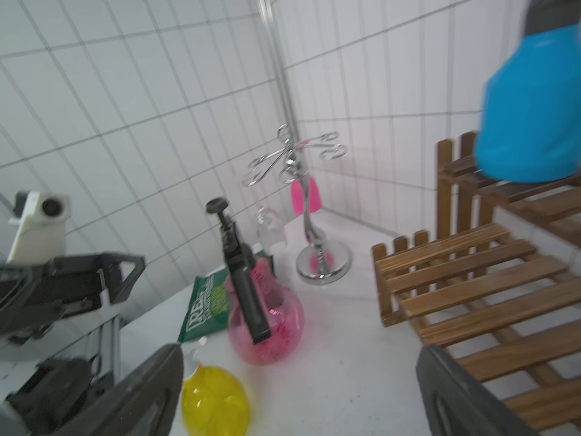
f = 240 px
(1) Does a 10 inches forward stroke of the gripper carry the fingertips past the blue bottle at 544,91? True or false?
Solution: True.
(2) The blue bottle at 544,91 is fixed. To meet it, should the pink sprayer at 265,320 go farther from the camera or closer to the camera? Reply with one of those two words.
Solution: closer
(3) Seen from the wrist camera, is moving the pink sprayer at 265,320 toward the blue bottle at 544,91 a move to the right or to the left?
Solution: right
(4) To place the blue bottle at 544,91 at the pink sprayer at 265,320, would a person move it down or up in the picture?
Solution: down
